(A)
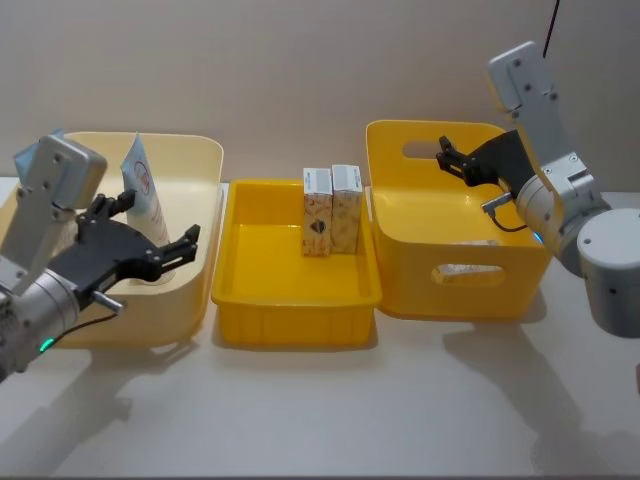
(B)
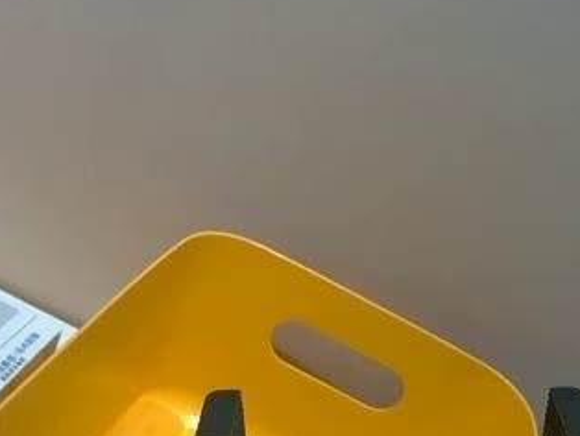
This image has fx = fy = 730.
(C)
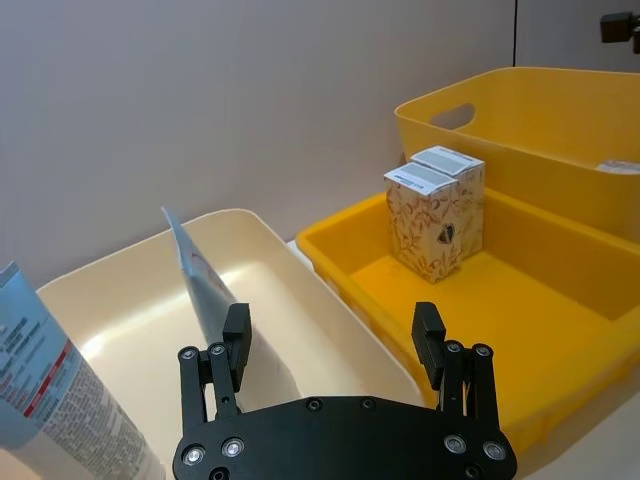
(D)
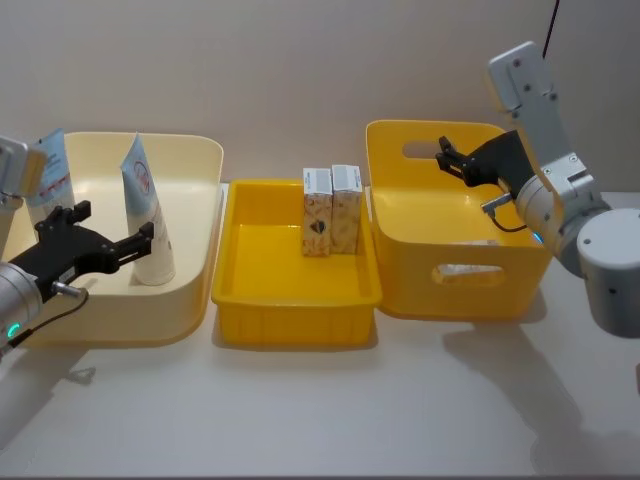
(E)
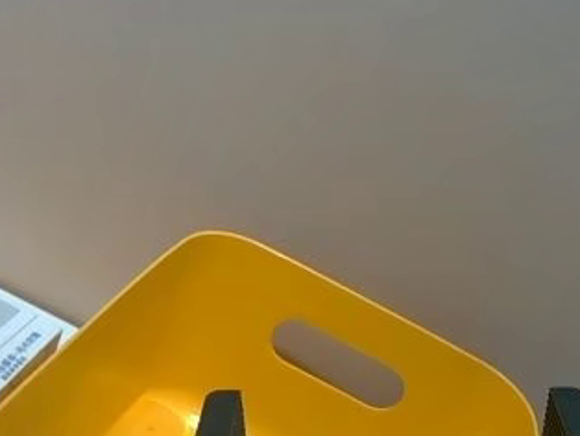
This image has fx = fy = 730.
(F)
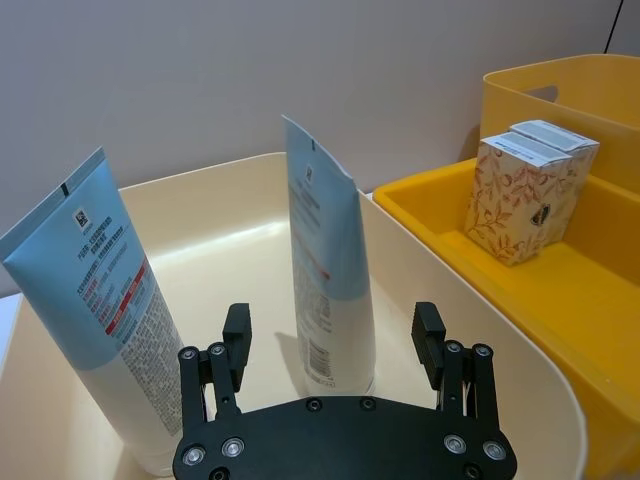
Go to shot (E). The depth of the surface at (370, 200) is 381mm.
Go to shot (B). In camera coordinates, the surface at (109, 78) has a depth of 395mm.
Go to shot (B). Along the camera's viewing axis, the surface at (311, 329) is 403mm out.
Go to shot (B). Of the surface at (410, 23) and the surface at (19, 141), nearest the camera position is the surface at (410, 23).
